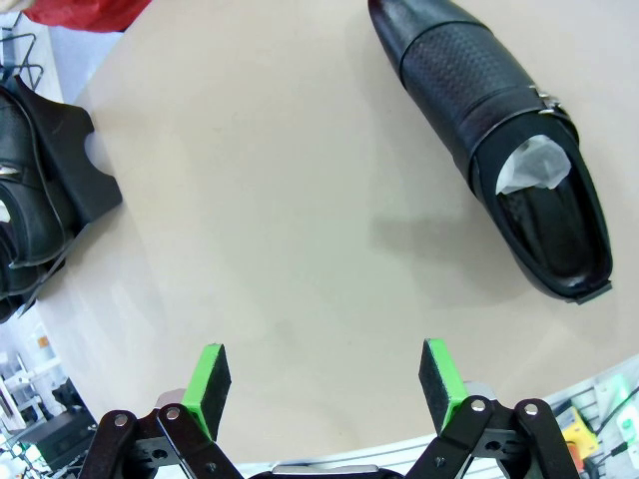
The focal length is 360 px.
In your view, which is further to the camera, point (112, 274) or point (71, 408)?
point (71, 408)

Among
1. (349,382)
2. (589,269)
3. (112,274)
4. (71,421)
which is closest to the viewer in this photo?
(589,269)

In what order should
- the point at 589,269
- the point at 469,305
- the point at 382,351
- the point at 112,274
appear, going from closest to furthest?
the point at 589,269 → the point at 469,305 → the point at 382,351 → the point at 112,274

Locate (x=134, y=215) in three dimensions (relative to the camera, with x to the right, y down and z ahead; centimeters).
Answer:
(-23.5, -4.1, 42.1)

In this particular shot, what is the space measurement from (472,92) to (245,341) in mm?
336

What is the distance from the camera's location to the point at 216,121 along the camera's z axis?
34.6 centimetres

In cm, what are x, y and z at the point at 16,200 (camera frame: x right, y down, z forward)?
(-33.8, -5.2, 30.2)

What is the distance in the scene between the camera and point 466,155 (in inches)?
7.74

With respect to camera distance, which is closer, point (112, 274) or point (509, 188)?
point (509, 188)

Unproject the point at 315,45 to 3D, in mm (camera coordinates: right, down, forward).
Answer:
(-3, -180, 291)

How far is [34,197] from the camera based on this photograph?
12.66 inches

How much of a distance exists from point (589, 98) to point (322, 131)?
0.765 ft

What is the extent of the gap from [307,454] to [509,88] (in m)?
0.442

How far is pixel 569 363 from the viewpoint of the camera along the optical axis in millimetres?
266

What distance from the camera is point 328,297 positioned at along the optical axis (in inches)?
13.52

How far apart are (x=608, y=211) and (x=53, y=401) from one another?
166.21 inches

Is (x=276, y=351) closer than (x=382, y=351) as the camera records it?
No

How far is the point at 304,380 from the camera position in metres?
0.378

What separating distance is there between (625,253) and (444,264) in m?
0.167

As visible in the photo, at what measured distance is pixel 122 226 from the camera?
43.6cm

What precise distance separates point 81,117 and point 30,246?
0.662ft

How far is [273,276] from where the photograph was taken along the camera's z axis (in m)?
0.361

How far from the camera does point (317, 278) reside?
0.343 m
